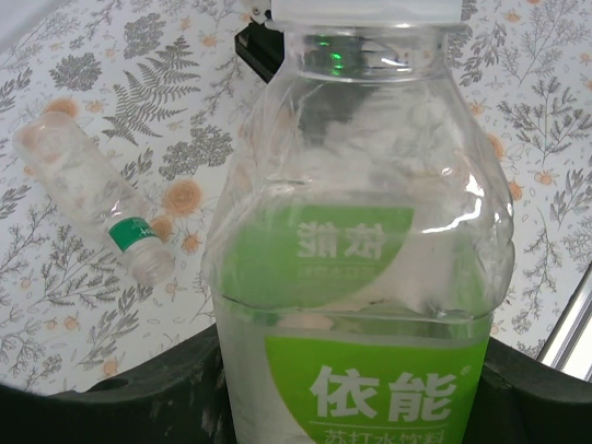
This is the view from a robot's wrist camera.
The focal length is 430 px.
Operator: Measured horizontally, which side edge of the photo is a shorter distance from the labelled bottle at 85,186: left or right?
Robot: left
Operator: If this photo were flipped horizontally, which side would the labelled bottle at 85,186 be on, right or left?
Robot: right
